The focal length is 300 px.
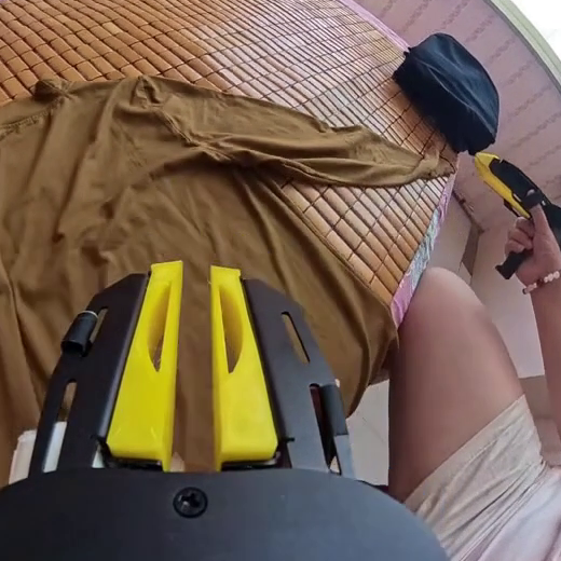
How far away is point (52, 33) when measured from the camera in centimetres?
28.5

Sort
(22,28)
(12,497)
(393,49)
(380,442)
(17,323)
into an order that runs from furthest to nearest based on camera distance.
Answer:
(380,442), (393,49), (22,28), (17,323), (12,497)

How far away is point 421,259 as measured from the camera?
1.664 ft

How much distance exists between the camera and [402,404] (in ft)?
1.377

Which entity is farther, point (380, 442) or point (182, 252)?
point (380, 442)

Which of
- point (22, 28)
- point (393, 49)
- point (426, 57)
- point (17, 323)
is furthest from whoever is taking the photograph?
point (393, 49)

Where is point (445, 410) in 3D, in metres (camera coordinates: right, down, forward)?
(0.229, 0.171, 0.370)

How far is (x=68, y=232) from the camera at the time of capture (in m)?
0.238

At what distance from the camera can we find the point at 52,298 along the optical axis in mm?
217

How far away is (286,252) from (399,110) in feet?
1.703

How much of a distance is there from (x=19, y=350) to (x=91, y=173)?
0.196 metres

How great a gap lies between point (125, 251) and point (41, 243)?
8.5 cm

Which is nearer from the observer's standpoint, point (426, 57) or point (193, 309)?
point (193, 309)

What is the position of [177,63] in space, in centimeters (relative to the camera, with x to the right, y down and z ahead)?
(-14.0, -33.4, 37.4)

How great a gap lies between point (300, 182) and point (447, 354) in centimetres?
31.8

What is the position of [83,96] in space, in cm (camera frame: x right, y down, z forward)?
(-23.6, -23.6, 28.4)

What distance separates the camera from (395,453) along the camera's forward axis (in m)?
0.392

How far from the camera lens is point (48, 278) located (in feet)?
0.718

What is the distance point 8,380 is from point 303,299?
305 millimetres

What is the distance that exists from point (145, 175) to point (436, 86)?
0.682 meters

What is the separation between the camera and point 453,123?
24.60 inches

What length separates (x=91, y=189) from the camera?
0.262m
